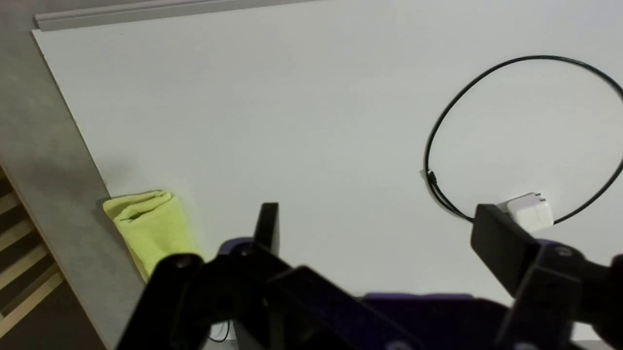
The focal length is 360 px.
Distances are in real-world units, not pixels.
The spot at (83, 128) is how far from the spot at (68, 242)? 25.5 cm.
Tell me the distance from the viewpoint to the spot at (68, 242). 64.1 cm.
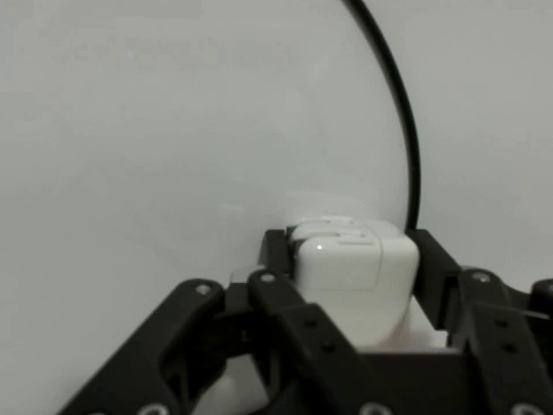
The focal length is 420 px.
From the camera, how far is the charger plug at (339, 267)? 14.7 cm.
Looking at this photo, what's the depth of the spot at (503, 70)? 17.3 cm.
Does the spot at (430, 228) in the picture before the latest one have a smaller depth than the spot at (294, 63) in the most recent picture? No.
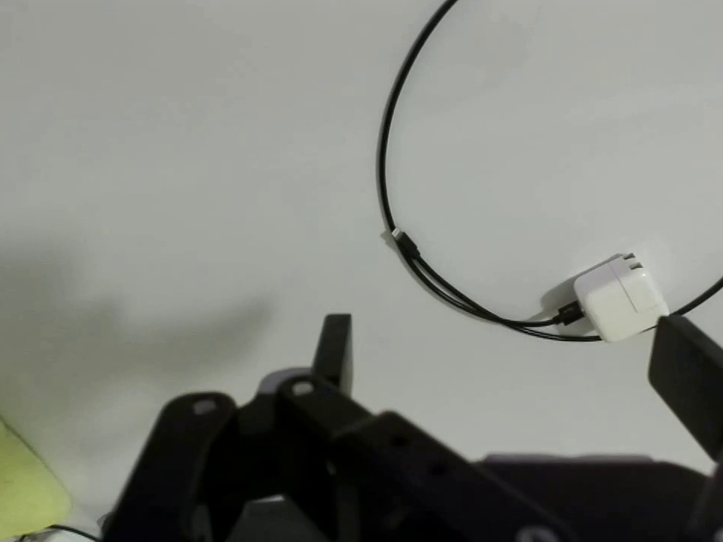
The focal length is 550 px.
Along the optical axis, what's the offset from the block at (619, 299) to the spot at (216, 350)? 9.9 cm.
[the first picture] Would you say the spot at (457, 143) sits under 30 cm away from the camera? No.
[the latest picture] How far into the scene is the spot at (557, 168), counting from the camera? 33.7 cm.
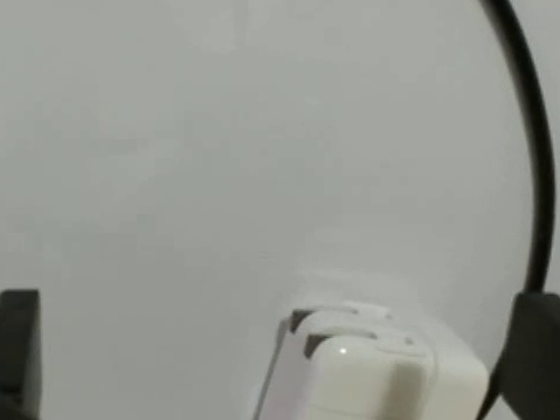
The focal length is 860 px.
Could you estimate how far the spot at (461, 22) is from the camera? 22.4 cm.
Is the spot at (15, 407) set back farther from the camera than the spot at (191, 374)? No.
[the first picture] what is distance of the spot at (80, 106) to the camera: 49.3 cm.
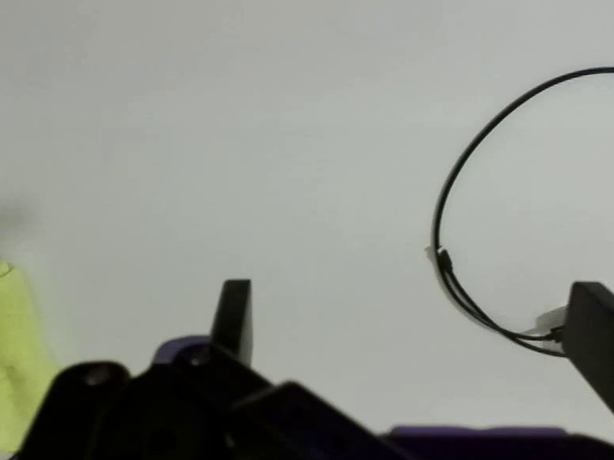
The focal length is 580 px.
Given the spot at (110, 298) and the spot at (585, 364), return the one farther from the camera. The spot at (110, 298).
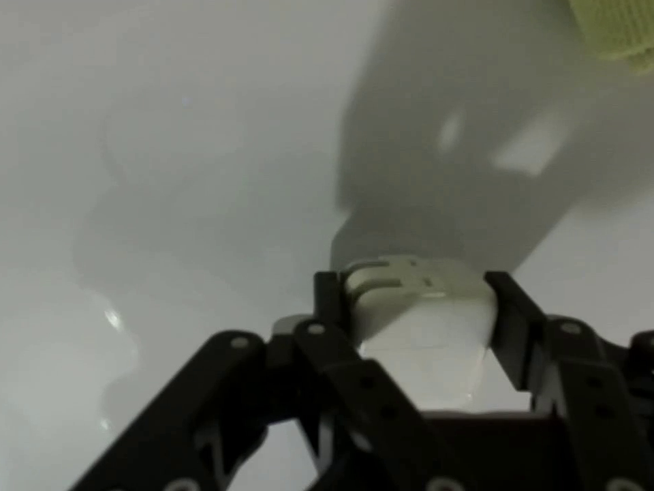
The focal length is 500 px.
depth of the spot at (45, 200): 16.6 cm.
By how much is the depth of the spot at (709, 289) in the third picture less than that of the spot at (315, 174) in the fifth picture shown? 9.7 cm.
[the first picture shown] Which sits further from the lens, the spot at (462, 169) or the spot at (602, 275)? The spot at (462, 169).
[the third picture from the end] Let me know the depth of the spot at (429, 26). 22.2 cm.
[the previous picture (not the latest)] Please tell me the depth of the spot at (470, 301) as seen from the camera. 50.3 cm.
